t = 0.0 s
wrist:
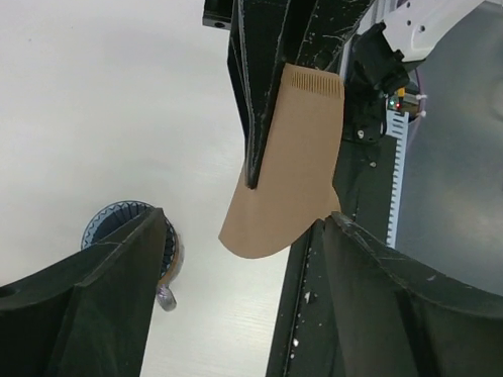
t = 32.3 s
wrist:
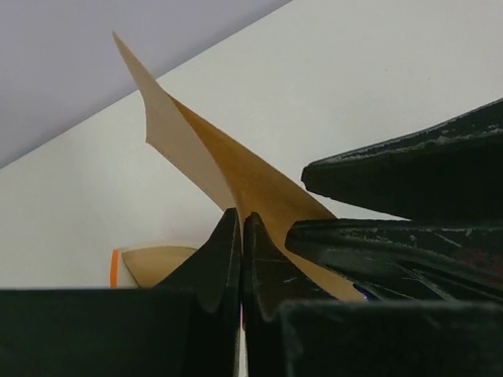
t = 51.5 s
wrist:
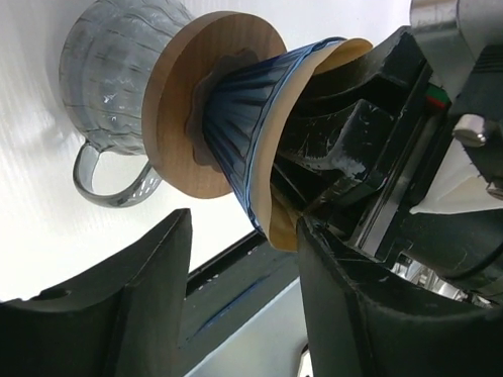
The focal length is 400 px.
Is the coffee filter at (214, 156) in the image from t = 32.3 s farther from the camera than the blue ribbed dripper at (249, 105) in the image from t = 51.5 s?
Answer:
No
